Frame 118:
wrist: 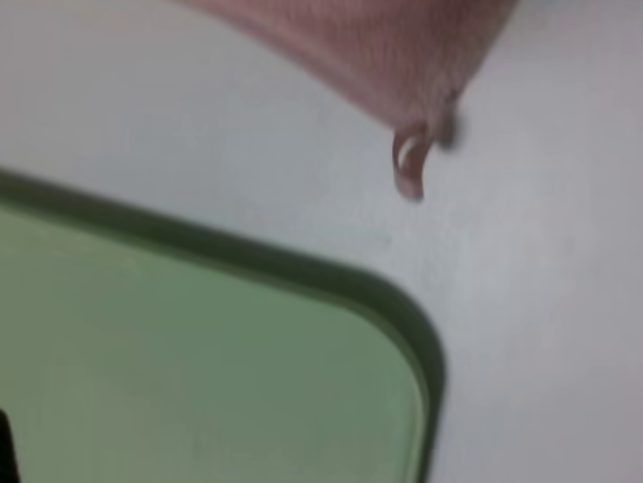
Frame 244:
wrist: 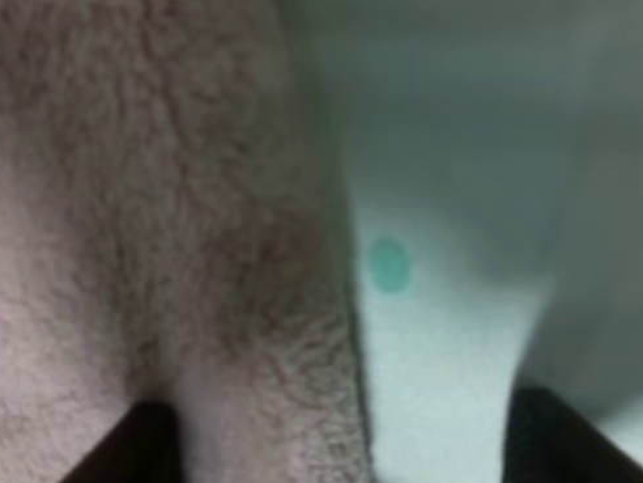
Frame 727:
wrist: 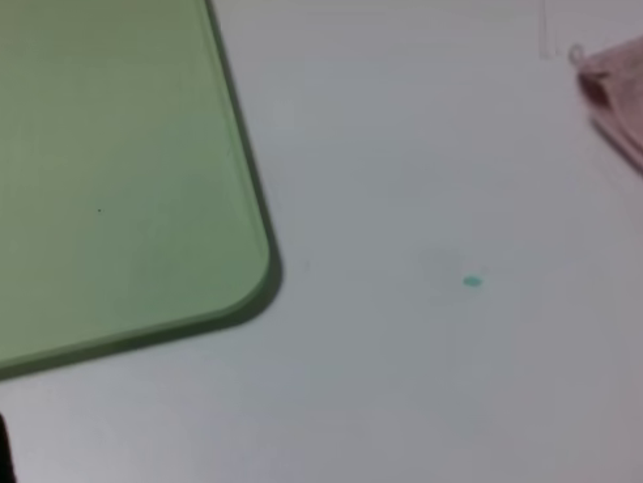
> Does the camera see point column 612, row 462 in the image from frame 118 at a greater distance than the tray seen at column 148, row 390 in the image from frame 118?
no
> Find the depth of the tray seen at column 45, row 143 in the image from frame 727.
46.8 cm
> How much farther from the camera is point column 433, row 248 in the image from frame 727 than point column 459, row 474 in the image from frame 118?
14.6 cm
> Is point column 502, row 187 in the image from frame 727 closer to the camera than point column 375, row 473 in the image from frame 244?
no
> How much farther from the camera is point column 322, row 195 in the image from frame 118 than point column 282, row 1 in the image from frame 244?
15.8 cm
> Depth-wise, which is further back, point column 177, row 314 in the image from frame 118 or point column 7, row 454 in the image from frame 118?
point column 177, row 314 in the image from frame 118
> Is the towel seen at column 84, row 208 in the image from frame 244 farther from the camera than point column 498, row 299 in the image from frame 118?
no
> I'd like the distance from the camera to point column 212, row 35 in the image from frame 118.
24.9 cm
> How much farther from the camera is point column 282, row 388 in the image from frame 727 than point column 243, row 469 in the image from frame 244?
25.2 cm
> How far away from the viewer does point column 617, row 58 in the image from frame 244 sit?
9.7 cm
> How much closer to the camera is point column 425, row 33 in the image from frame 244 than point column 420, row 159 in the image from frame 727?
35.9 cm
